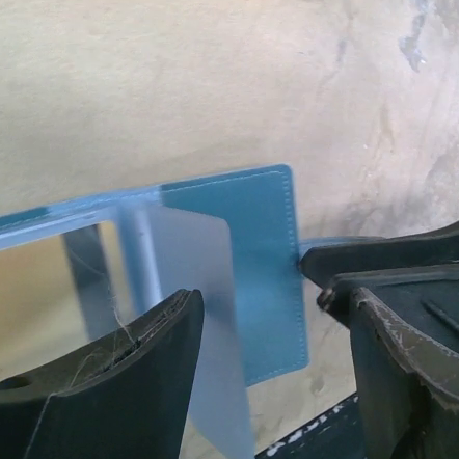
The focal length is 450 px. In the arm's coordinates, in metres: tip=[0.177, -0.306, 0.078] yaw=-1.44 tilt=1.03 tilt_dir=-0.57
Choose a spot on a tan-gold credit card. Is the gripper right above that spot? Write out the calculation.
Tan-gold credit card: at (38, 291)
Where the gripper would land: (162, 267)
Gap right in the picture ≈ -0.050 m
Gap up in the picture ≈ -0.002 m
Picture right, in the arm's axes = (cos(yaw), sin(yaw)) = (cos(-1.44), sin(-1.44)) = (0.130, -0.991)
Picture up, in the arm's axes = (-sin(yaw), cos(yaw)) = (0.991, 0.130)
Move = gap right × picture right + gap up × picture up = -0.050 × (0.130, -0.991) + (-0.002) × (0.991, 0.130) = (-0.008, 0.049) m
New position = tip + move = (0.177, -0.306) + (-0.008, 0.049) = (0.169, -0.257) m
Length of the move = √((-0.008)² + 0.049²) = 0.050 m
Lined up (within 0.02 m)? 0.050 ≥ 0.02, so no
